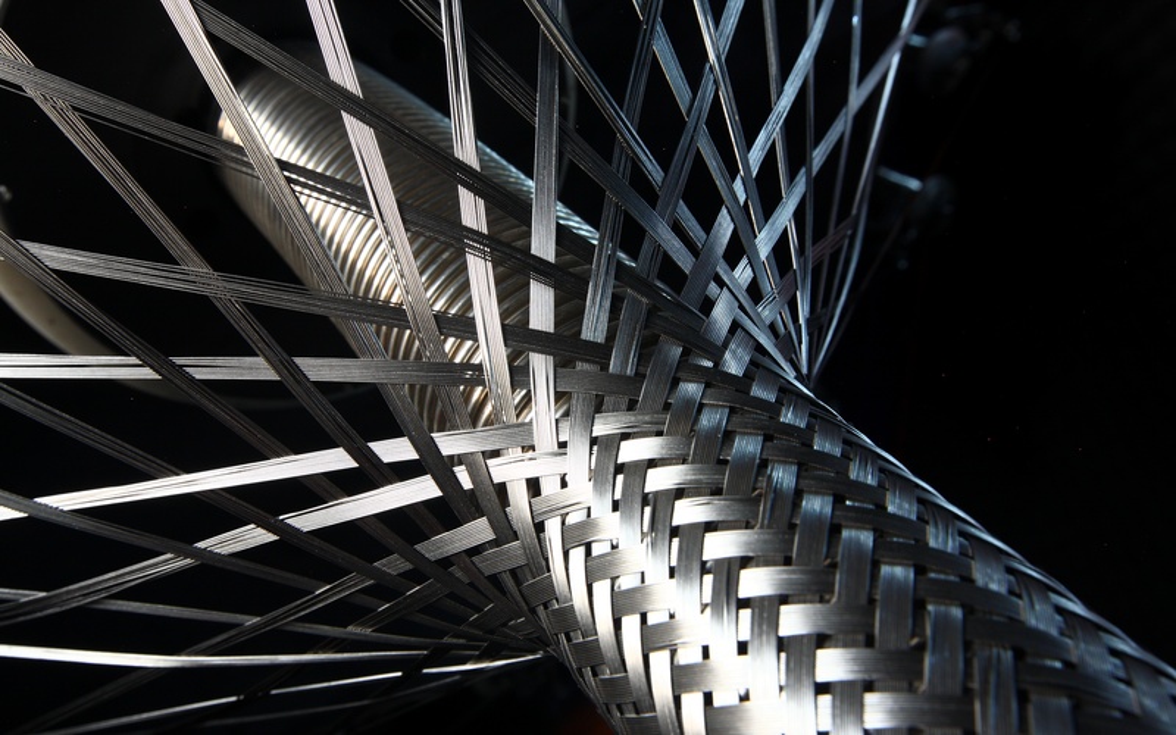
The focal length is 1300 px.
The metal cylinder @ (360, 232) is approximately 5 centimetres in width.
